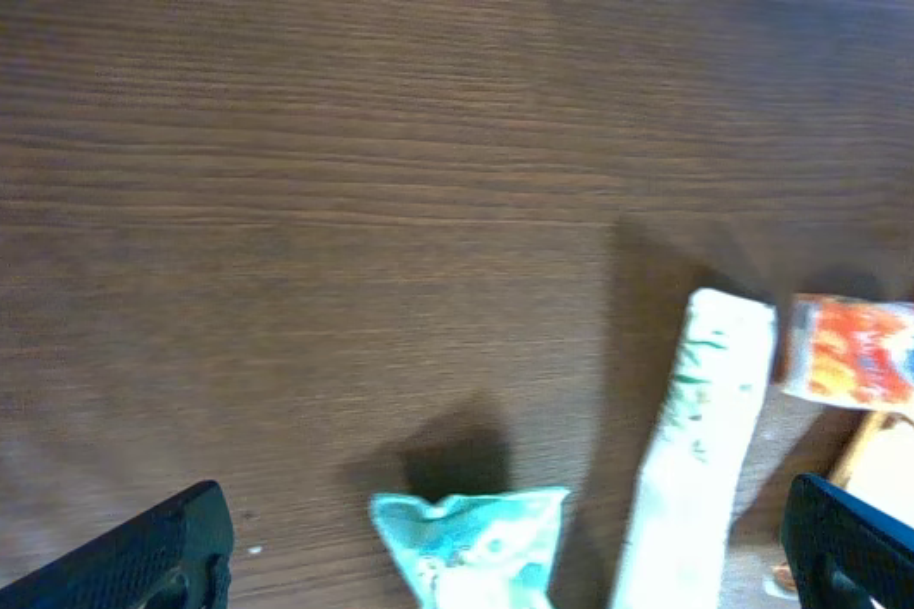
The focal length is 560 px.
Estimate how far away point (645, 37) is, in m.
0.252
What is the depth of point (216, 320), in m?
0.226
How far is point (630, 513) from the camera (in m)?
0.286
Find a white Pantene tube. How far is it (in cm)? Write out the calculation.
Position in the image: (675, 544)
Opposite edges: (647, 452), (738, 472)
Span in the image = √((738 − 647)² + (472 − 452)²) = 93 px
True span ≈ 4.1 cm
Depth = focal length × true span / span in the image = 560 × 4.1 / 93 = 24.7 cm
